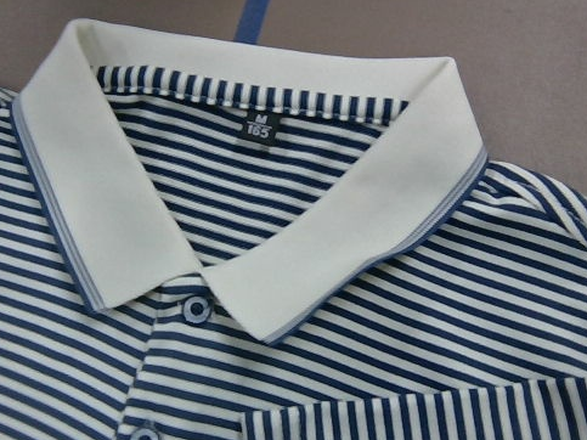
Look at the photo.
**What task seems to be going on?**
Probably folding or handling clothing

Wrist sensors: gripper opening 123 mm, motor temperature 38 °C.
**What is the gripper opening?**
The gripper opening is 123 mm.

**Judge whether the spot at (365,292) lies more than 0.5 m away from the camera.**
nope

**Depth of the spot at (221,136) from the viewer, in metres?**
About 0.233 m from the camera.

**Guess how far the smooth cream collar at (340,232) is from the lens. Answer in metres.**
Its depth is about 0.214 m.

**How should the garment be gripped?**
Pinch the fabric gently and lift it slowly so it doesn't stretch or crease.

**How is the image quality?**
Slightly soft and grainy

